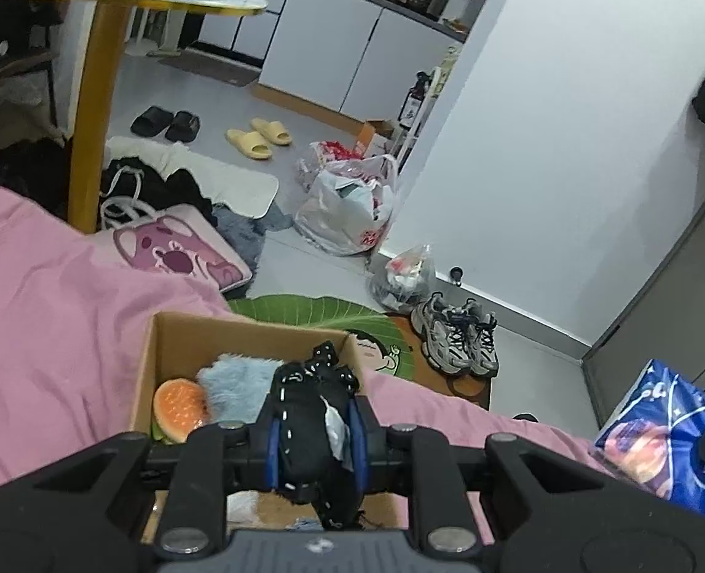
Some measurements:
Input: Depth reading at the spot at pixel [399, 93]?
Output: 229 cm
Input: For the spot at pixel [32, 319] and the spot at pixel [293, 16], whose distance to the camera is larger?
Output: the spot at pixel [293, 16]
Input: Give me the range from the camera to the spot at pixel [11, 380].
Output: 29 cm
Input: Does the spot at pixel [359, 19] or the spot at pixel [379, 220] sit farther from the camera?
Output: the spot at pixel [359, 19]
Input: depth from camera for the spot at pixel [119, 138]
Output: 150 cm
